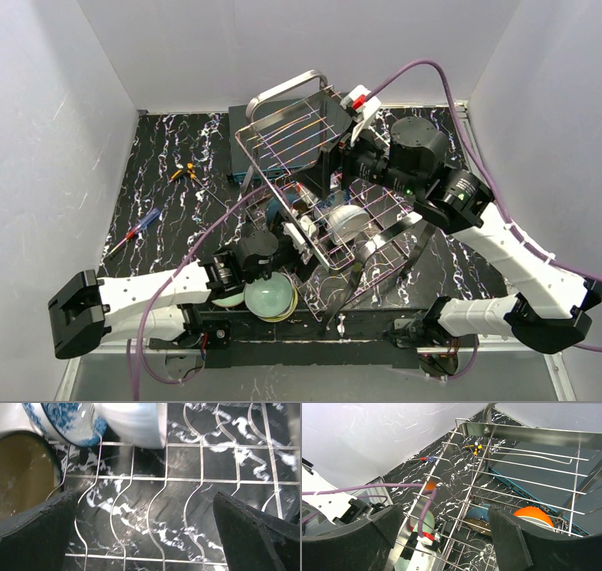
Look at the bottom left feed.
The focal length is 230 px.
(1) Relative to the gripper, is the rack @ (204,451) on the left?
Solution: Nope
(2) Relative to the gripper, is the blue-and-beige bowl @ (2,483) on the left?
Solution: Yep
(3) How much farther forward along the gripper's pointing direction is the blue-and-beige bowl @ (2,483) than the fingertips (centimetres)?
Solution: Around 3 cm forward.
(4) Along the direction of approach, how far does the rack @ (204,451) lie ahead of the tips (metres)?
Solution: 0.13 m forward.
